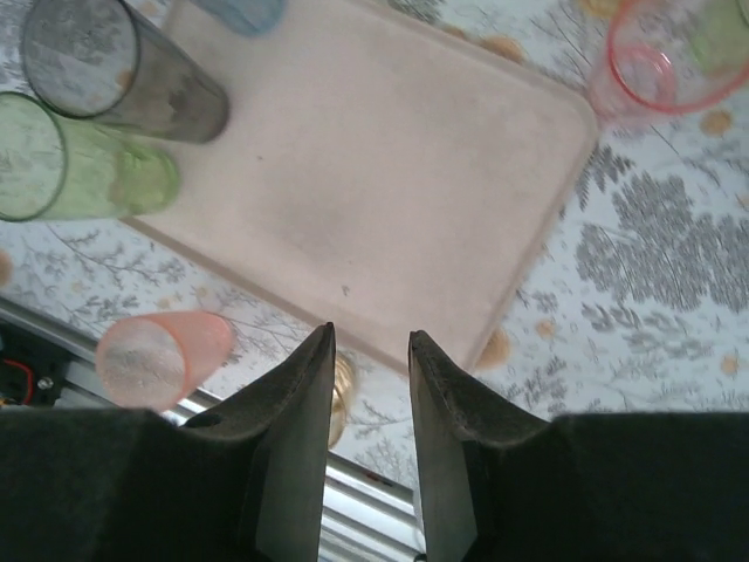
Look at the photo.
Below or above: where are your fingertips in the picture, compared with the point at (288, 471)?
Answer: above
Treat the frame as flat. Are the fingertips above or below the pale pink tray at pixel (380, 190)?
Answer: below
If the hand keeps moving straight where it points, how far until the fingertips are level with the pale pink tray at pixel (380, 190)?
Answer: 23.3cm
